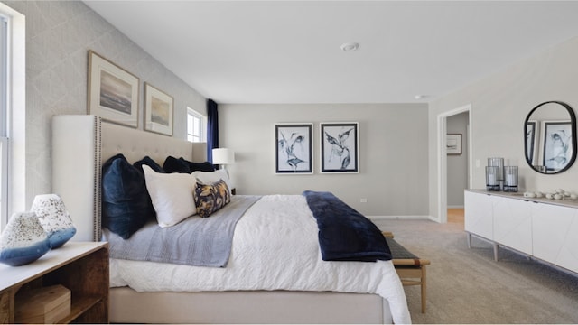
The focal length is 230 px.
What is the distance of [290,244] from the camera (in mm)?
1454

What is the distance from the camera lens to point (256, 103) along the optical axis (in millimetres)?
4629

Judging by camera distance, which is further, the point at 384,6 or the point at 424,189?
the point at 424,189

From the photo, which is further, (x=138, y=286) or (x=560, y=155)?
(x=560, y=155)

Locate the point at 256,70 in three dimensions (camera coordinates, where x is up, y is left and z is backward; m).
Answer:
(1.19, 0.43, -3.04)

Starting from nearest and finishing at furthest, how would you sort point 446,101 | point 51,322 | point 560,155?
point 51,322, point 560,155, point 446,101

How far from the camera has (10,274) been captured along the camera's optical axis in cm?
96

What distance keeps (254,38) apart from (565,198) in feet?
11.0

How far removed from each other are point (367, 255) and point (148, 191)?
1.56m

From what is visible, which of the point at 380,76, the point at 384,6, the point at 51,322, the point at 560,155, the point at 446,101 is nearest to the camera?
the point at 51,322

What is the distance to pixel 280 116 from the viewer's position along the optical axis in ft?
15.3

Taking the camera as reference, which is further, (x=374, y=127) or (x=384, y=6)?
(x=374, y=127)

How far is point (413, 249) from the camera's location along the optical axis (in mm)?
2994

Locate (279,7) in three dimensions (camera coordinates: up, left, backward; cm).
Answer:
(122, 7, -183)

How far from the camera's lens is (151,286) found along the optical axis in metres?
1.46

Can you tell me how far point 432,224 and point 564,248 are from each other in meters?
2.30

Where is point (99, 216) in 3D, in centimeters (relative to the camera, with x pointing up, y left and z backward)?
(-36, 125, -155)

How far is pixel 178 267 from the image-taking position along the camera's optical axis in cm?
146

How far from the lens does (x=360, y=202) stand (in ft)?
15.3

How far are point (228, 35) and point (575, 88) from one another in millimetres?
3391

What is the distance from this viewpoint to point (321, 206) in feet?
6.81

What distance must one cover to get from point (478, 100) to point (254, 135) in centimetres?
371

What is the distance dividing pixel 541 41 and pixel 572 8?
586 millimetres
